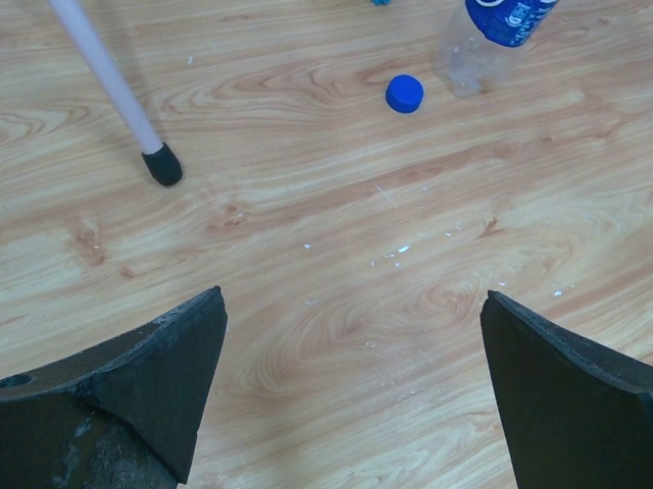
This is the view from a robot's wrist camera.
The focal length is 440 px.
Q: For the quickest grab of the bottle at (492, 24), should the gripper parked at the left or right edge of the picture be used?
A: right
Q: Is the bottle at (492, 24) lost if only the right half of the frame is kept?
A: no
